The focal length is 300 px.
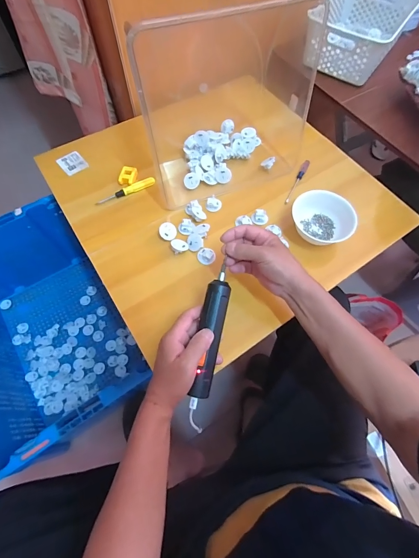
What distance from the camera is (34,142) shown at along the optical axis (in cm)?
171.1

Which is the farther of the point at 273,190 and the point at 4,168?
the point at 4,168

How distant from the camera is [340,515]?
0.30 meters

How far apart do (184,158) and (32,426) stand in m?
0.77

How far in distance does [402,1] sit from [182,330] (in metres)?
1.01

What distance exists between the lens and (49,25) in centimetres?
61.9

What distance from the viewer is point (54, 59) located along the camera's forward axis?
2.287 feet

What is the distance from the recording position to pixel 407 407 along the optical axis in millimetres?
361

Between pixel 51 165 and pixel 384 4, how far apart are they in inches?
37.92

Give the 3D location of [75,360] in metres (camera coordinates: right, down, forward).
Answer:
(-0.408, 0.247, 0.934)

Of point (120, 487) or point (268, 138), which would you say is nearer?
point (120, 487)

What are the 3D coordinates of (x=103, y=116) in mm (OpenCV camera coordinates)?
(-285, -441, 779)

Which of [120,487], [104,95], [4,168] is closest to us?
[120,487]

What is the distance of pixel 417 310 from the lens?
958mm

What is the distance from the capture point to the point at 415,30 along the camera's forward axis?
0.81 metres

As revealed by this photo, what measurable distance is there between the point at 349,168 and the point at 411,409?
0.52 metres

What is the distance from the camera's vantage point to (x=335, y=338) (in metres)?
0.41

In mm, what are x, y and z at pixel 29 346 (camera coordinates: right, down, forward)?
(-562, 206, 954)

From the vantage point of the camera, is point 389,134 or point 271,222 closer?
point 271,222

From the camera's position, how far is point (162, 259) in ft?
1.76

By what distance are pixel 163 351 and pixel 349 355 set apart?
0.25 m

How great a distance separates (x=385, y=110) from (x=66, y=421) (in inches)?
42.82

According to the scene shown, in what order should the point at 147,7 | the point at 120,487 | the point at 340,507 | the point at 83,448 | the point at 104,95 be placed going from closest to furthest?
the point at 340,507
the point at 120,487
the point at 147,7
the point at 104,95
the point at 83,448
